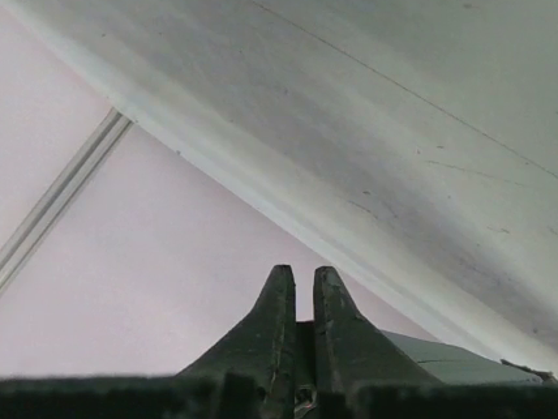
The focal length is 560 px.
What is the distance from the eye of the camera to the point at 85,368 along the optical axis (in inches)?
34.04

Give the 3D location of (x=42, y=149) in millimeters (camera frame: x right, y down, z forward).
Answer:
(-338, -86, 822)

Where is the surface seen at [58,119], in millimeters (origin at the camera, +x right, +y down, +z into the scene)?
(-311, -127, 807)

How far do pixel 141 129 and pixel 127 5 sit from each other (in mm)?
728

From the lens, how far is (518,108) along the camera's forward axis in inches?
3.84

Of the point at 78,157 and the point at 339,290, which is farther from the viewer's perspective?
the point at 78,157

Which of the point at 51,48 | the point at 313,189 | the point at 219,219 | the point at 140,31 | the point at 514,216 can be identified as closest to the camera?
the point at 514,216

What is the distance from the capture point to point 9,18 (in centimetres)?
62.9

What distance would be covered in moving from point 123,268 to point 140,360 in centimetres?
14.5

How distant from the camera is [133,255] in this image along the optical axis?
890mm

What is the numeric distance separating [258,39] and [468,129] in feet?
0.221

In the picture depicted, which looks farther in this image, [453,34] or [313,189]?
[313,189]

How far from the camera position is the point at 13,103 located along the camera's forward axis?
0.717 m

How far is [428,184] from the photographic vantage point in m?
0.169

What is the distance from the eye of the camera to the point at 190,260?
0.872 m

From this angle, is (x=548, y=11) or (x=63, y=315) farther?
(x=63, y=315)

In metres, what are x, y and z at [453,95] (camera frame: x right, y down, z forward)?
(0.035, -0.022, 0.109)

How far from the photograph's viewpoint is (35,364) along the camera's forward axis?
879 millimetres

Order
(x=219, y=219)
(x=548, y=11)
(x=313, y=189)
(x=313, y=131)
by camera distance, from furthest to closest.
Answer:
(x=219, y=219), (x=313, y=189), (x=313, y=131), (x=548, y=11)

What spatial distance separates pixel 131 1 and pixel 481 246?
0.158 metres

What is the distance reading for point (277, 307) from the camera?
4.40 inches

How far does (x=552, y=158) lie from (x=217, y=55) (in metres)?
0.131

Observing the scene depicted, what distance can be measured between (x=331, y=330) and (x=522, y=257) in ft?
0.328
